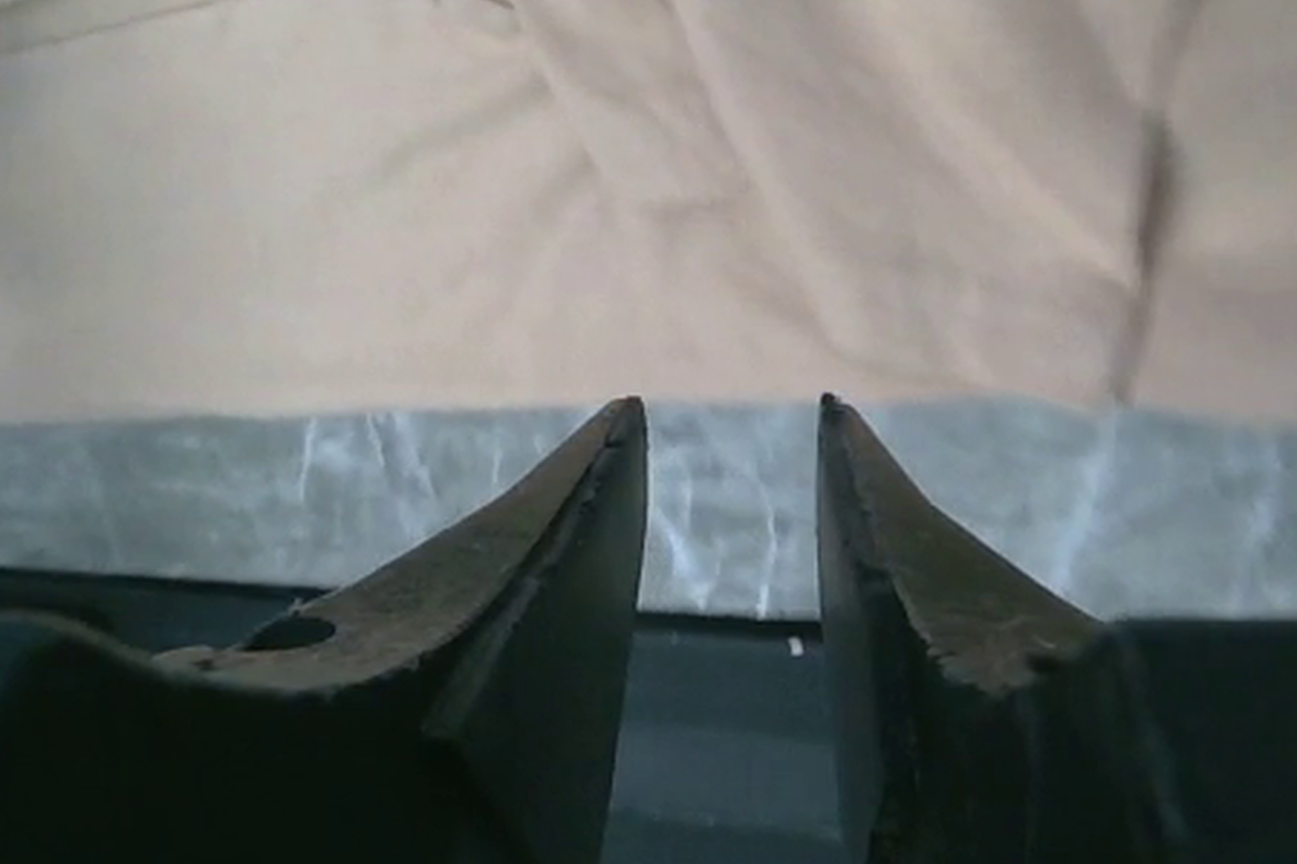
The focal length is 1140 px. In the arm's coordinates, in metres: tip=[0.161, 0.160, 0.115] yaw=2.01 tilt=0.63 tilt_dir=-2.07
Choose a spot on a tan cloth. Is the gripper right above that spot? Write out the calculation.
Tan cloth: at (1055, 1)
Where the gripper would land: (950, 202)
Offset right in the image ≈ 0.018 m
Offset up in the image ≈ 0.043 m
Image right, in the arm's axes = (cos(yaw), sin(yaw)) = (cos(2.01), sin(2.01)) = (-0.425, 0.905)
Image up, in the arm's axes = (-sin(yaw), cos(yaw)) = (-0.905, -0.425)
Move = offset right × image right + offset up × image up = 0.018 × (-0.425, 0.905) + 0.043 × (-0.905, -0.425) = (-0.047, -0.002) m
Goal = tip + move = (0.161, 0.160) + (-0.047, -0.002) = (0.114, 0.158) m
Distance to move = √((-0.047)² + (-0.002)²) = 0.047 m
Lined up (within 0.02 m)? 0.047 ≥ 0.02, so no
